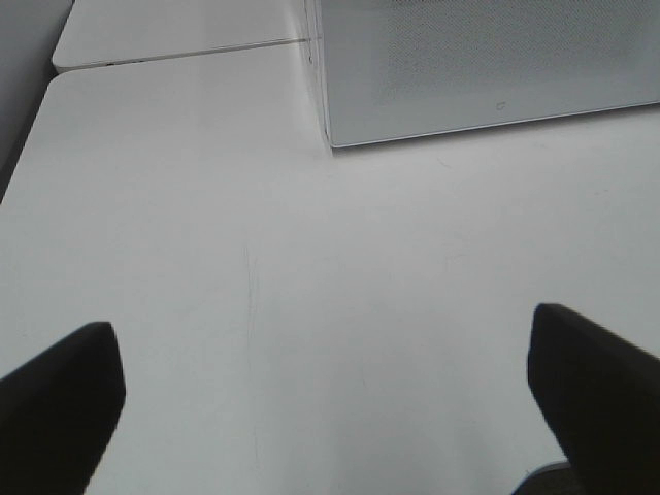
What's the distance to the surface at column 107, row 103 from the camera position in centimetres?
Answer:
65.3 cm.
What's the 3D distance the surface at column 107, row 103 to the surface at column 273, row 48 in centimetres?
Answer:
Somewhere around 23.1 cm.
For the surface at column 273, row 48 and the surface at column 137, row 203, whose distance to the camera is larger?
Answer:
The surface at column 273, row 48 is the more distant one.
Depth to the surface at column 452, row 138, please. (in centimetres)
Answer:
Roughly 55.3 cm.
camera to the surface at column 628, row 281 distance pls
(in centimetres)
Answer:
I'd estimate 42.0 cm.
At what distance from the camera does the surface at column 258, row 275 appear in centimetres?
Answer:
Somewhere near 45.4 cm.
Give me the range from the camera to the surface at column 36, row 213. (in centimetres)
Answer:
53.0 cm.
How far from the surface at column 628, row 281 is the surface at column 137, row 203 in centimetres?
Answer:
Close to 46.0 cm.
